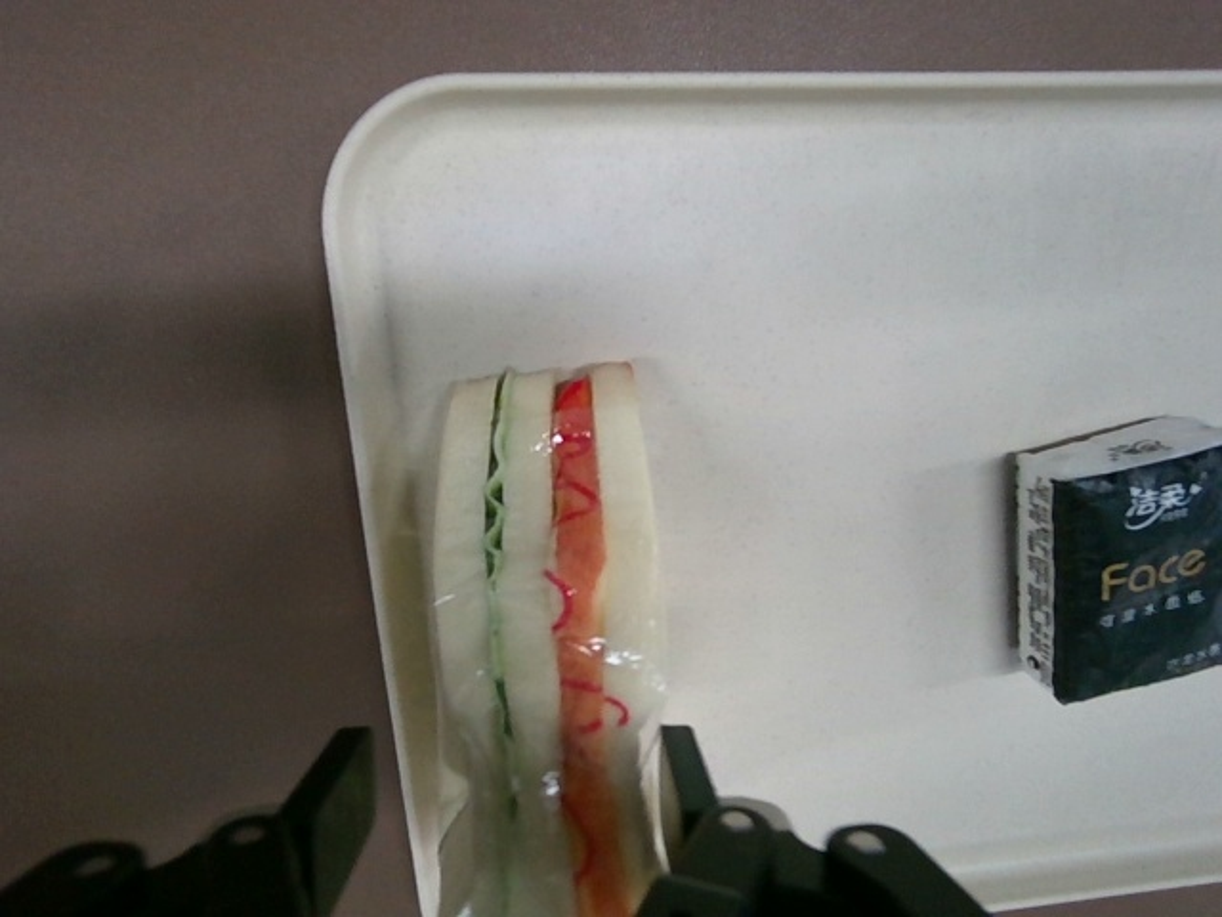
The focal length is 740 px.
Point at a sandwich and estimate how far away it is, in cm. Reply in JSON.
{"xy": [545, 633], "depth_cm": 14.5}
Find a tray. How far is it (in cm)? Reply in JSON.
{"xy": [841, 251], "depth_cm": 19.7}
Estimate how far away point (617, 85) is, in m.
0.176
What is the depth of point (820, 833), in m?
0.256
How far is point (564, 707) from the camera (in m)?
0.143
